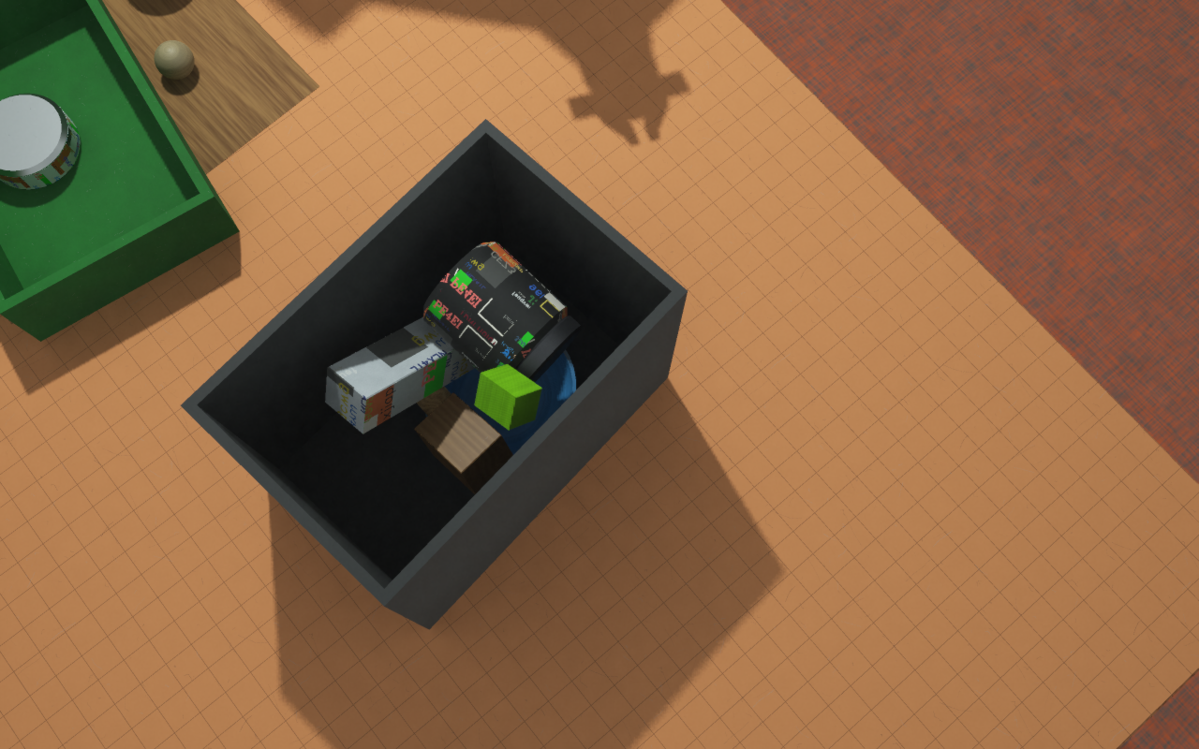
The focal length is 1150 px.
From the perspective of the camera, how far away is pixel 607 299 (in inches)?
37.38

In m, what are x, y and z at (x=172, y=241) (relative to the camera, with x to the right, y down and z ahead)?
(-0.376, -0.118, 1.016)

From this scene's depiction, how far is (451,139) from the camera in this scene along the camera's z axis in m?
1.09

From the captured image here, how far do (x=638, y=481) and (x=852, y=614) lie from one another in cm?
21.2

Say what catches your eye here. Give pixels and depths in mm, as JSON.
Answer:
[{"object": "can", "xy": [36, 141], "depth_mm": 1048}, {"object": "jar", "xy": [499, 314], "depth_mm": 853}]

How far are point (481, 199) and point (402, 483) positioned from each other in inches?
10.05

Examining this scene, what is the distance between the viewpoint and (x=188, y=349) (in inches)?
40.66

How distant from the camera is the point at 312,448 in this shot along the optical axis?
100.5 cm

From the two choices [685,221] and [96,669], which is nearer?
[96,669]

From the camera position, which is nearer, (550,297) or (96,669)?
(550,297)

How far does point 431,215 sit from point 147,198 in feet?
1.15

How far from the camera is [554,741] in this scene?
0.94 meters

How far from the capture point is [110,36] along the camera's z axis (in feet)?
3.40

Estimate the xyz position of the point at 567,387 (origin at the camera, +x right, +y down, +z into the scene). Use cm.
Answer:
(-2.8, 1.1, 99.6)

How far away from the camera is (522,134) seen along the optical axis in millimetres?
1096

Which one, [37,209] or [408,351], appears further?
[37,209]

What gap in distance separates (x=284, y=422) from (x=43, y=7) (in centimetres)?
50.3

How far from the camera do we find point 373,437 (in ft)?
3.31
